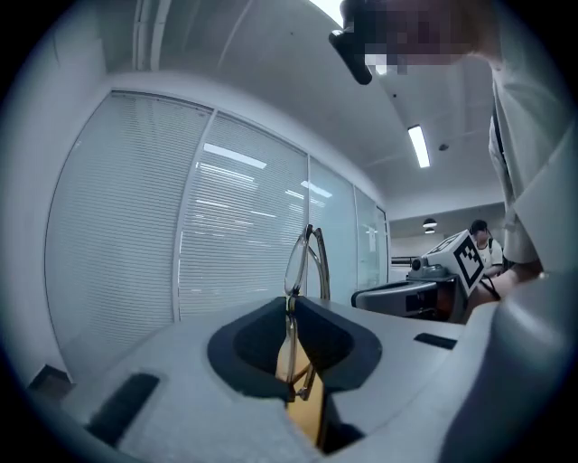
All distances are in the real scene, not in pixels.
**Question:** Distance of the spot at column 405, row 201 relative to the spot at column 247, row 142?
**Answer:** ~3.84 metres

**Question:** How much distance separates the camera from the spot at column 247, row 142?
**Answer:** ~1.03 metres

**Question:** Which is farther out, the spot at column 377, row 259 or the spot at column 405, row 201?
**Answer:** The spot at column 405, row 201

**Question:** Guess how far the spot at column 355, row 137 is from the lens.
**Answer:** ~2.16 metres

